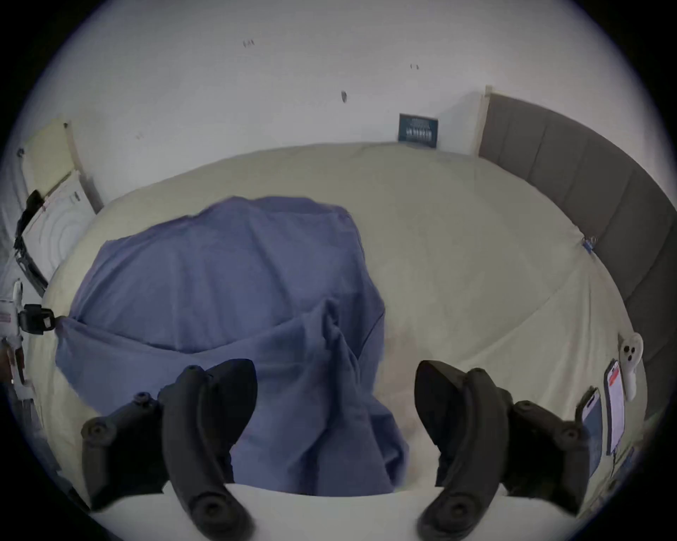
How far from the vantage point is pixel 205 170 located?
1.911 feet

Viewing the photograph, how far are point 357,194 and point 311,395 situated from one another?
0.995 ft

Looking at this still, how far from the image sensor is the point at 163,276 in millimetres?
245

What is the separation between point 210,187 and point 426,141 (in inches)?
32.13

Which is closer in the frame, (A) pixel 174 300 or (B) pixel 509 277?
(B) pixel 509 277

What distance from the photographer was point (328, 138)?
26.40 inches

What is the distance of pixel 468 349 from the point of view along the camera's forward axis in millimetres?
149

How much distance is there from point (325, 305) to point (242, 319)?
0.098 m

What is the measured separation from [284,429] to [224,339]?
11.9 cm

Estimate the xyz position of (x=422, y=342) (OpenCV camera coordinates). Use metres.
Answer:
(0.074, 0.063, 0.159)

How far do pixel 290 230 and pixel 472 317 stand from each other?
0.254 meters

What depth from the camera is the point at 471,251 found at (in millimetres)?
226

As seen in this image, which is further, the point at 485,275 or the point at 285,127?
the point at 285,127

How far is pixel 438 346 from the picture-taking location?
155 mm

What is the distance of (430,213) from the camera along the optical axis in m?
0.284

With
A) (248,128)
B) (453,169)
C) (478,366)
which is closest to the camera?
(478,366)

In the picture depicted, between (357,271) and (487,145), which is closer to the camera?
(357,271)

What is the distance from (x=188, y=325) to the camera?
0.654 ft

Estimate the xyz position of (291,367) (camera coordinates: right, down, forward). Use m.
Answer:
(-0.042, 0.085, 0.160)

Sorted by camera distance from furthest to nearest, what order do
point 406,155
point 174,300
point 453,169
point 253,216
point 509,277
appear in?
point 406,155 > point 453,169 > point 253,216 > point 174,300 > point 509,277

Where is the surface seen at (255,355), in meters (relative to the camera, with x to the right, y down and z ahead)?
(-0.081, 0.081, 0.172)

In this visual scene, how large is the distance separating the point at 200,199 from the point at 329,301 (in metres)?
0.413

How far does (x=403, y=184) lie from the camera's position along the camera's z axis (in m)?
0.354
